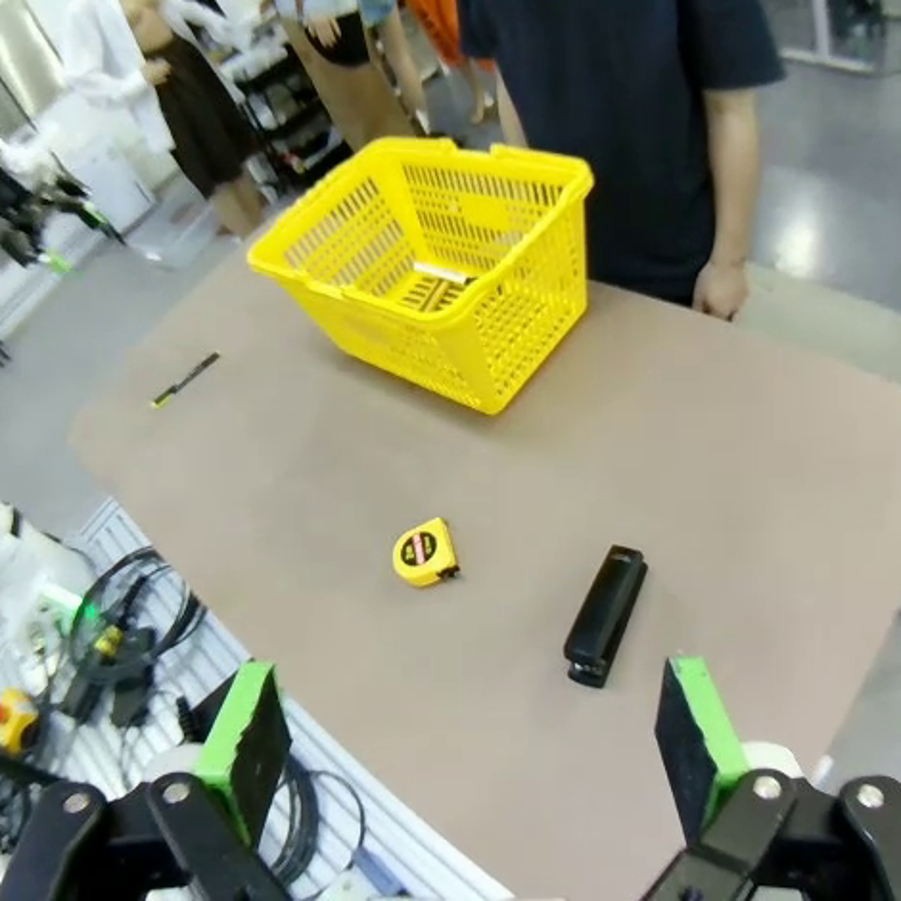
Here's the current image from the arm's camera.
Input: The stapler length?
A. 12 centimeters
B. 3 centimeters
C. 6 centimeters
Output: A
Input: Exceeds 7 centimeters in width: the stapler?
A. Yes
B. No
Output: B
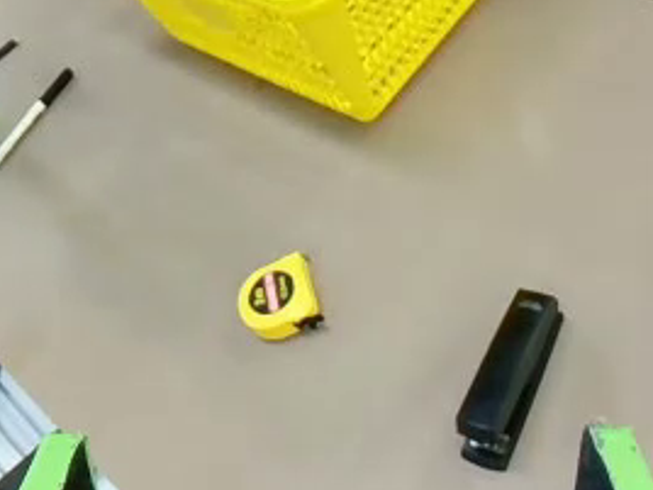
Input: Exceeds 3 centimeters in width: the tape measure?
A. No
B. Yes
Output: B
